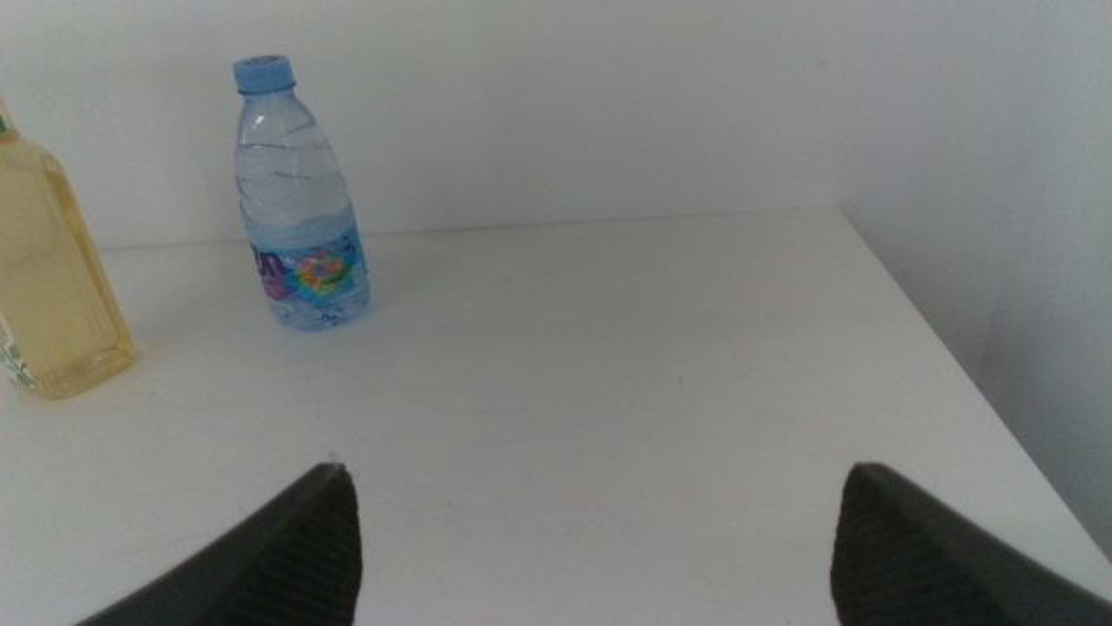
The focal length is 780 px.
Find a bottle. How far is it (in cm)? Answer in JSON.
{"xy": [296, 202], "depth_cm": 47.7}
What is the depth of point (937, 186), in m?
0.64
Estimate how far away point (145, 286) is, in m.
0.59
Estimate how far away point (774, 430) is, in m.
0.40
